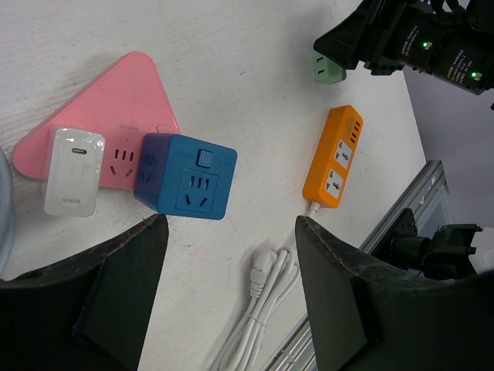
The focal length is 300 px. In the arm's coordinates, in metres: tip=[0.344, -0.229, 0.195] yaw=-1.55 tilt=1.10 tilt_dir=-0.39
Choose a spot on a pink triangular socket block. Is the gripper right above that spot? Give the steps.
Pink triangular socket block: at (127, 100)
Spot straight below the gripper: (123, 215)
Gap right in the image ≈ -0.013 m
Gap up in the image ≈ 0.095 m
Image right, in the arm's axes = (cos(yaw), sin(yaw)) = (cos(-1.55), sin(-1.55)) = (0.021, -1.000)
Image up, in the arm's axes = (-sin(yaw), cos(yaw)) = (1.000, 0.021)
Move = gap right × image right + gap up × image up = -0.013 × (0.021, -1.000) + 0.095 × (1.000, 0.021) = (0.095, 0.015) m
Target = tip + move = (0.344, -0.229) + (0.095, 0.015) = (0.439, -0.214) m
Length of the move = √(0.095² + 0.015²) = 0.096 m
Lined up (within 0.02 m)? 0.096 ≥ 0.02, so no
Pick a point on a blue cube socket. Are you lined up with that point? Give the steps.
Blue cube socket: at (189, 179)
Spot straight below the gripper: (123, 215)
Gap right in the image ≈ 0.019 m
Gap up in the image ≈ 0.028 m
Image right, in the arm's axes = (cos(yaw), sin(yaw)) = (cos(-1.55), sin(-1.55)) = (0.021, -1.000)
Image up, in the arm's axes = (-sin(yaw), cos(yaw)) = (1.000, 0.021)
Move = gap right × image right + gap up × image up = 0.019 × (0.021, -1.000) + 0.028 × (1.000, 0.021) = (0.028, -0.018) m
Target = tip + move = (0.344, -0.229) + (0.028, -0.018) = (0.372, -0.247) m
Length of the move = √(0.028² + (-0.018)²) = 0.033 m
Lined up (within 0.02 m)? 0.033 ≥ 0.02, so no
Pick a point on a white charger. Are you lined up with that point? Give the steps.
White charger: at (73, 170)
Spot straight below the gripper: (123, 215)
Gap right in the image ≈ -0.056 m
Gap up in the image ≈ 0.030 m
Image right, in the arm's axes = (cos(yaw), sin(yaw)) = (cos(-1.55), sin(-1.55)) = (0.021, -1.000)
Image up, in the arm's axes = (-sin(yaw), cos(yaw)) = (1.000, 0.021)
Move = gap right × image right + gap up × image up = -0.056 × (0.021, -1.000) + 0.030 × (1.000, 0.021) = (0.029, 0.057) m
Target = tip + move = (0.344, -0.229) + (0.029, 0.057) = (0.373, -0.172) m
Length of the move = √(0.029² + 0.057²) = 0.064 m
Lined up (within 0.02 m)? 0.064 ≥ 0.02, so no
